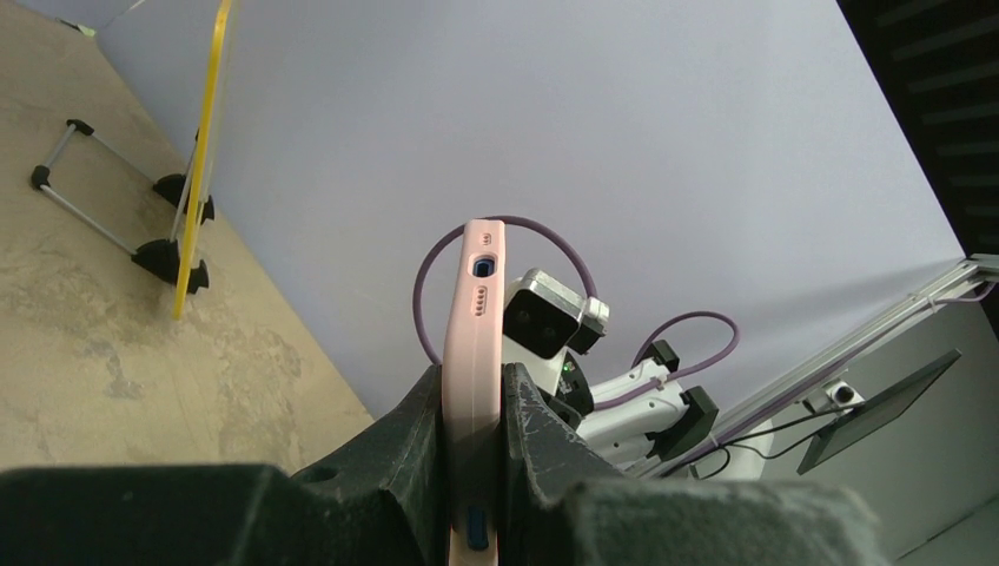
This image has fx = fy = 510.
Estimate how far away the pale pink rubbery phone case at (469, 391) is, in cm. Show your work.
True span: about 1.2 cm
Edges: (441, 391), (499, 392)
Span in the image = sqrt((499 - 441)^2 + (392 - 391)^2) = 58 px
Depth = focal length * true span / span in the image = 510 * 1.2 / 58 = 10.6 cm
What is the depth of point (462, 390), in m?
0.10
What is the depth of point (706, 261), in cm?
78.8
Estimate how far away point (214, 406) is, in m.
0.48
